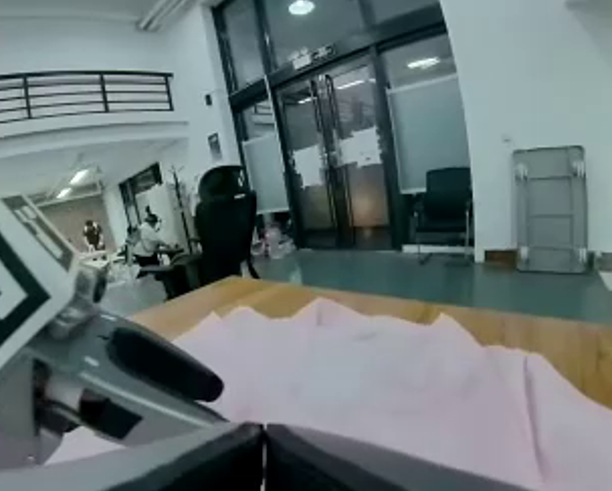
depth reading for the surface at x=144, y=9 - 4.52m.
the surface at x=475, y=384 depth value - 0.28m.
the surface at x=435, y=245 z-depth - 3.57m.
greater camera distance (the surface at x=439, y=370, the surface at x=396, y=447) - The surface at x=439, y=370.
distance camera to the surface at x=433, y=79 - 3.24m.
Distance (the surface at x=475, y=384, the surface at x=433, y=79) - 3.82m.
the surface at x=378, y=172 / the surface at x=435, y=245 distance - 1.14m.
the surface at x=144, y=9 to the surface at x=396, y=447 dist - 7.02m.
